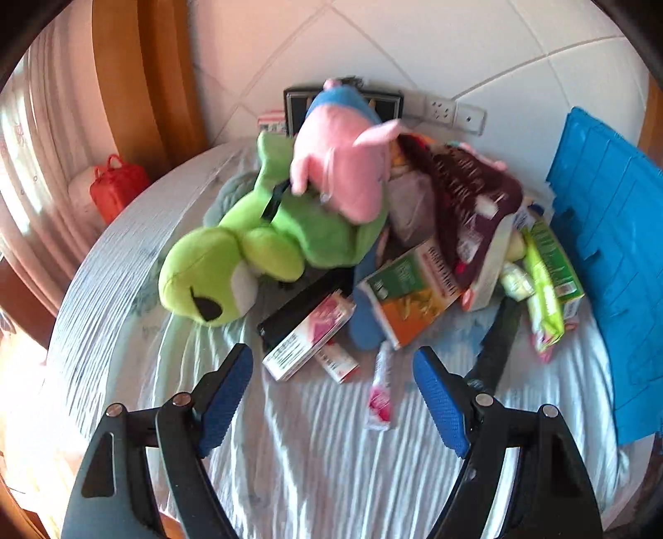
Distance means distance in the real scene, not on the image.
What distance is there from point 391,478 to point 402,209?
0.947 feet

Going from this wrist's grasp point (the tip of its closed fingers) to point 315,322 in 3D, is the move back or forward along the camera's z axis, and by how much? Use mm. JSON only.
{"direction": "forward", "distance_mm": 115}

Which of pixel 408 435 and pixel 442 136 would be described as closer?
pixel 408 435

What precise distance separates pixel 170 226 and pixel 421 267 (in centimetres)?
44.1

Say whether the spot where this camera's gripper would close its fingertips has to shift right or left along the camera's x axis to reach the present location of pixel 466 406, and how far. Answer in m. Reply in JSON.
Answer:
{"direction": "right", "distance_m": 0.047}

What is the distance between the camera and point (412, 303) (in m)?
0.26

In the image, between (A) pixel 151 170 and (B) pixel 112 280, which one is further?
(A) pixel 151 170

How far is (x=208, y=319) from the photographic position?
0.721 ft

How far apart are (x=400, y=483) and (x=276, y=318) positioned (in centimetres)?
21.1

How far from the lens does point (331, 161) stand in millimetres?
180

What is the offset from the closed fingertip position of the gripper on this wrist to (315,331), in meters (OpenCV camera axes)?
(-0.013, 0.015, 0.110)

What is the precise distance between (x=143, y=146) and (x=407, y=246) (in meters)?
0.89

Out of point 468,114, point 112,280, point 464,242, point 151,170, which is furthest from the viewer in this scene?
point 151,170

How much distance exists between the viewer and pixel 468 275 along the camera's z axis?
251 mm

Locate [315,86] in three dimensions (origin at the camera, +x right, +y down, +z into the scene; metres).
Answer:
(-0.032, -0.439, 0.457)

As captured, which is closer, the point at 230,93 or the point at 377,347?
the point at 377,347

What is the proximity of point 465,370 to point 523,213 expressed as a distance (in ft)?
0.80

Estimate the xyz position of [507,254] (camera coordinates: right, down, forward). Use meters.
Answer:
(0.211, -0.030, 0.249)

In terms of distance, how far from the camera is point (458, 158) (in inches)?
11.11

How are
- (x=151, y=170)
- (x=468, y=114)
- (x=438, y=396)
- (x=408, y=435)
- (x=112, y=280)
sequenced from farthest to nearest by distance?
(x=151, y=170), (x=468, y=114), (x=112, y=280), (x=408, y=435), (x=438, y=396)

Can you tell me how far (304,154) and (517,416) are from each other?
0.699ft

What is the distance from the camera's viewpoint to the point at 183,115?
0.57 m

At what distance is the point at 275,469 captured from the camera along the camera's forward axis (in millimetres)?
185

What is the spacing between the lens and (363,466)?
18.6 centimetres

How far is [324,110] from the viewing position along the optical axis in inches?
7.00

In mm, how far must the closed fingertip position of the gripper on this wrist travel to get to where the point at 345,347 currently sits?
141

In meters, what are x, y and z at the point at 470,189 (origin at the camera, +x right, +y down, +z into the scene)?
(0.162, -0.104, 0.247)
